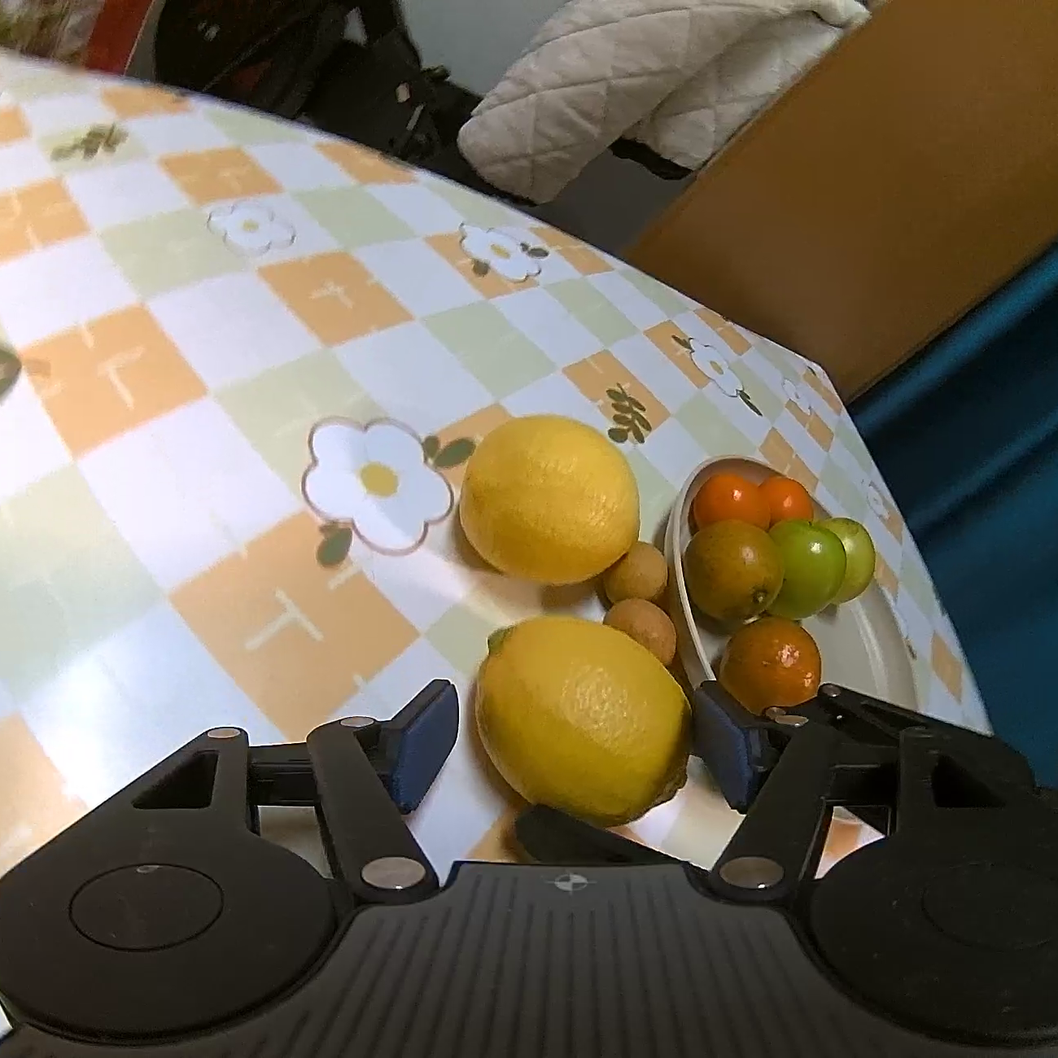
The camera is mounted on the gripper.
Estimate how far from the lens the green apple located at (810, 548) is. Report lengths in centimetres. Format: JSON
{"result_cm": 26.3}

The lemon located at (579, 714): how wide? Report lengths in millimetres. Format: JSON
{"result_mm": 57}

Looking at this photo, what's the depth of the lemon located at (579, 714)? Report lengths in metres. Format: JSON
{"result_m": 0.141}

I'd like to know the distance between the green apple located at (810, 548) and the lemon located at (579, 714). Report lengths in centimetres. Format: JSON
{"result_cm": 16.7}

